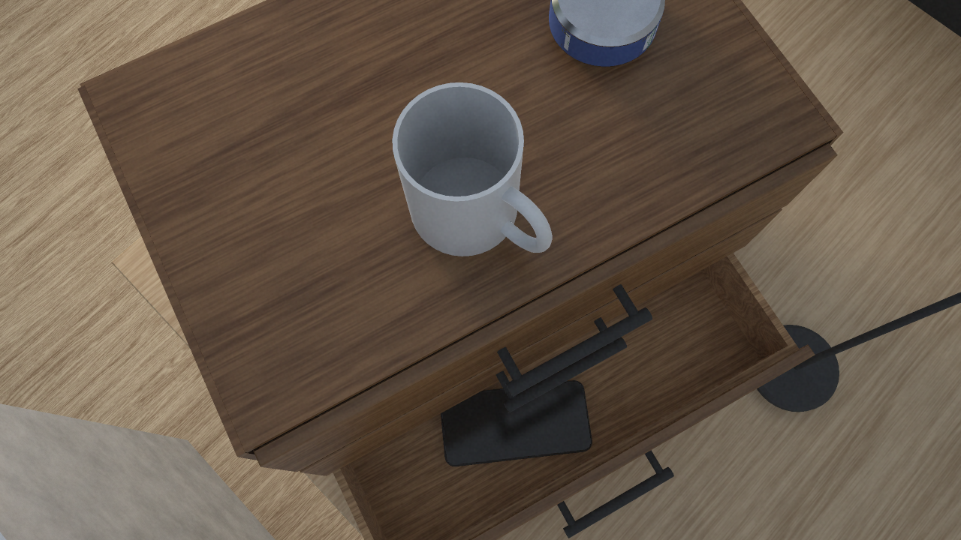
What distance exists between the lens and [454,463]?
795 millimetres

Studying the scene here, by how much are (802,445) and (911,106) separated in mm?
519

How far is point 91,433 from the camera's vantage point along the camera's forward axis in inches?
49.40

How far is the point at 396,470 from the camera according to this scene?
80.2cm

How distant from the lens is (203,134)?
22.01 inches

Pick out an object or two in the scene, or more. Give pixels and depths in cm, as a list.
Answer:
- phone (518,430): 80.4 cm

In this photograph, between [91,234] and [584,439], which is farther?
[91,234]

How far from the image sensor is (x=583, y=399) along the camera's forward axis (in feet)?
2.670

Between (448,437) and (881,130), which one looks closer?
(448,437)

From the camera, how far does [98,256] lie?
184.9 centimetres

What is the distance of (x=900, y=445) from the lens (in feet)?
3.014

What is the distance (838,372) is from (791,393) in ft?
0.229

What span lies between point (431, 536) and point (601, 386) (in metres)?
0.245

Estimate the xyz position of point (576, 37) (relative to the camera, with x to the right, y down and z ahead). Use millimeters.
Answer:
(71, -172, 544)

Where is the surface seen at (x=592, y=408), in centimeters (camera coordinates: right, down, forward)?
(12.4, 15.3, 81.9)

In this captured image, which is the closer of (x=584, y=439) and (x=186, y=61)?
(x=186, y=61)

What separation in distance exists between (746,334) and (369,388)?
0.498 m

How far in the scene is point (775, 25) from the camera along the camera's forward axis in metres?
1.100
